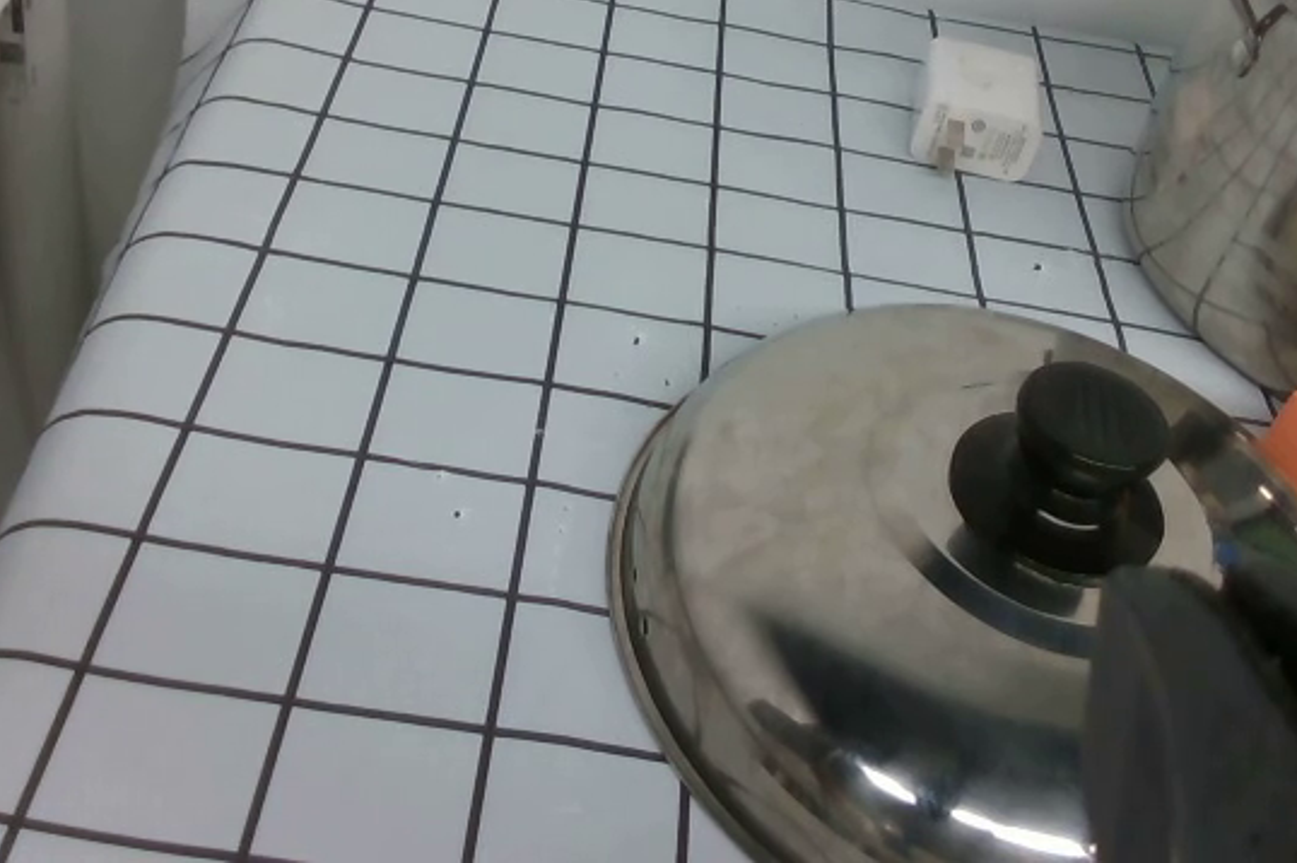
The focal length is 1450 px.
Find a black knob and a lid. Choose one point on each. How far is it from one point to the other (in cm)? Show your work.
Black knob: pixel (1047, 476), depth ≈ 34.8 cm
Lid: pixel (871, 526), depth ≈ 36.3 cm
Difference across the image ≈ 4.2 cm
Depth difference = 36.3 − 34.8 = 1.5 cm
Total distance = √(difference across the image² + depth difference²) = √(4.2² + 1.5²) = 4.5 cm
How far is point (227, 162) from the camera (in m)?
0.521
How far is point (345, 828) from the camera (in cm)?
33.4
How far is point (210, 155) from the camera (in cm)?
52.3
